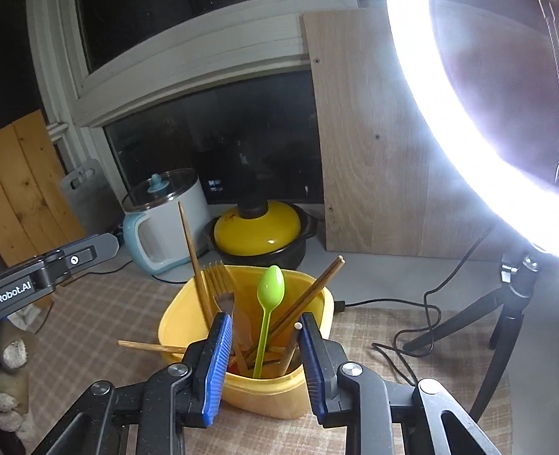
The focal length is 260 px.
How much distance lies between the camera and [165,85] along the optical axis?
427mm

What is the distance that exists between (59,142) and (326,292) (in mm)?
770

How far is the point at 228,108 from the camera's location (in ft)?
1.635

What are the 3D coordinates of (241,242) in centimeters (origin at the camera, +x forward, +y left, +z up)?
(38.6, 5.7, -2.2)

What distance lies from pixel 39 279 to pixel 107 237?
7.0cm

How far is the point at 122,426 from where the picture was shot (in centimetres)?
5.5

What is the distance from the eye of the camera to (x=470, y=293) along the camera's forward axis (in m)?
0.330

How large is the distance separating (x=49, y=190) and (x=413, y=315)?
2.627ft

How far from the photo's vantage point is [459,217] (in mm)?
363

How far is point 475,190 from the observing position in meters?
0.149

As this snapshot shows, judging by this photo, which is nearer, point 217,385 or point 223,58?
point 217,385

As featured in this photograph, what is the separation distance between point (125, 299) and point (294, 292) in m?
0.377

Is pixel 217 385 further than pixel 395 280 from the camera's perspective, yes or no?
No

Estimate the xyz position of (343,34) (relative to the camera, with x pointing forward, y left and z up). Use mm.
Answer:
(296, -94, 278)

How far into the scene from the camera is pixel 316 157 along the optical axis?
0.514m

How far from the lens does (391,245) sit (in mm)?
428

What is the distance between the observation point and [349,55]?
0.311 meters

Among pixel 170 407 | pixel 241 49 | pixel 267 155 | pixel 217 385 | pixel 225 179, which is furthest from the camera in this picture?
pixel 225 179

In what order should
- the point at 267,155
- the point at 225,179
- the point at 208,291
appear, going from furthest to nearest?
the point at 225,179, the point at 267,155, the point at 208,291

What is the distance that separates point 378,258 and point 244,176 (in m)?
0.338

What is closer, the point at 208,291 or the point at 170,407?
the point at 170,407

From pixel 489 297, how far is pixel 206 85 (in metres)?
0.537

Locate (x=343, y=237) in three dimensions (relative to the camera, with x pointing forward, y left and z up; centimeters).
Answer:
(45.2, -11.1, -1.7)
